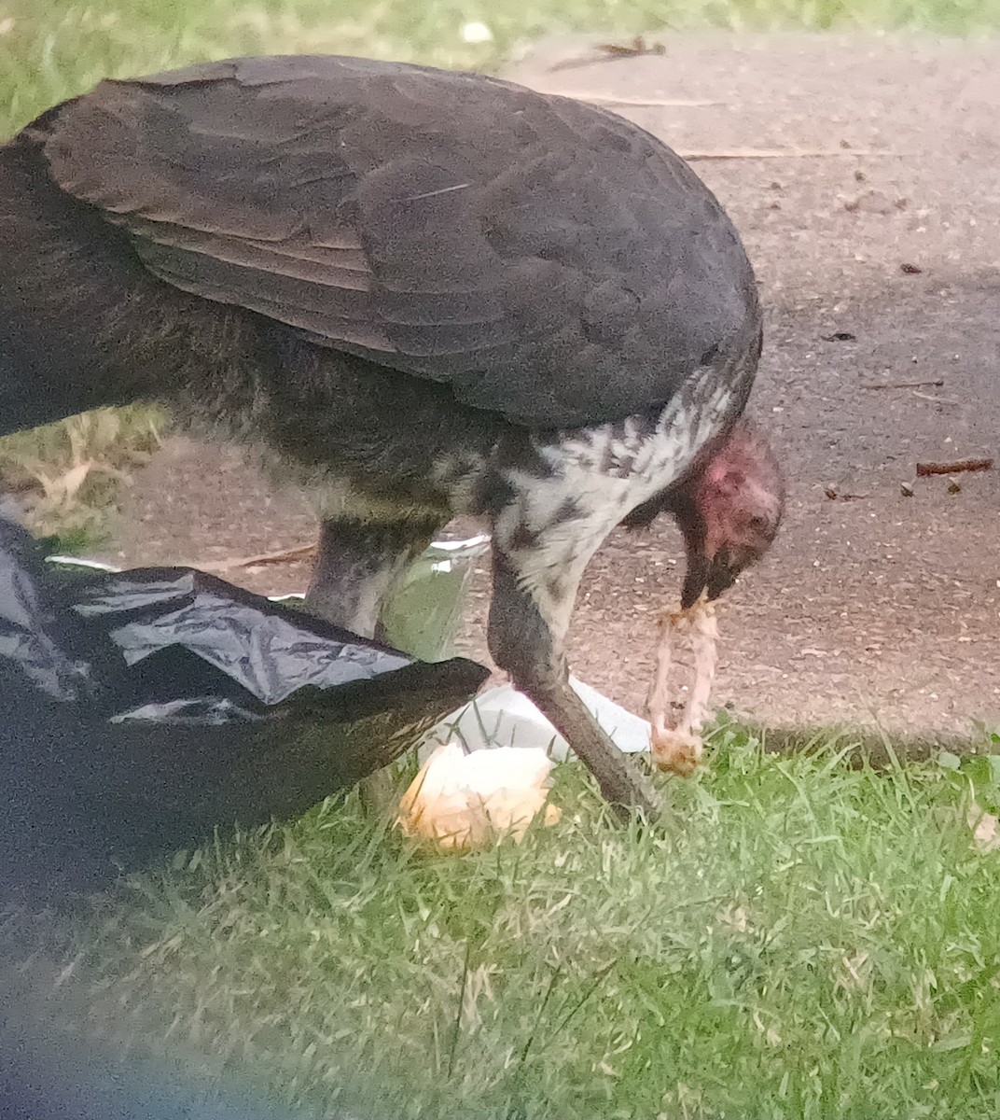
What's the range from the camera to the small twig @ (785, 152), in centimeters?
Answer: roughly 124.1 centimeters
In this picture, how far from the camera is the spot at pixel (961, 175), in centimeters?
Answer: roughly 122.6 centimeters
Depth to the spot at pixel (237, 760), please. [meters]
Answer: roughly 1.157 meters
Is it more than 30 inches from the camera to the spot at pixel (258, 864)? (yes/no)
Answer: yes
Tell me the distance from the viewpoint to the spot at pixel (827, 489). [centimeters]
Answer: roughly 132.3 centimeters
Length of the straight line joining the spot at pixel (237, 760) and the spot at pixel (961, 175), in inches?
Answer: roughly 22.0 inches
